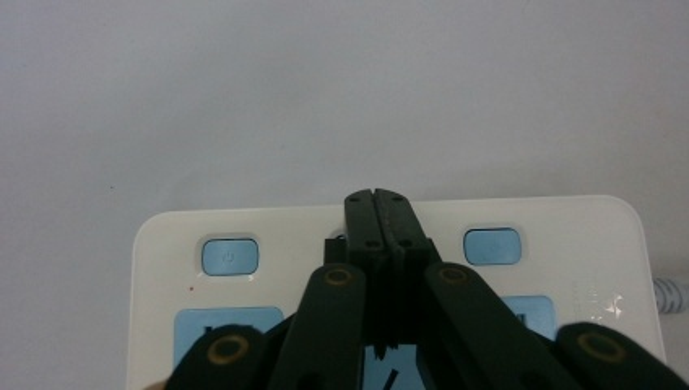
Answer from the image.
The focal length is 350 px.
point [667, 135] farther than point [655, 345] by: 3.8 centimetres
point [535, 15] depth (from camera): 16.1 centimetres
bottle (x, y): No bottle in this image
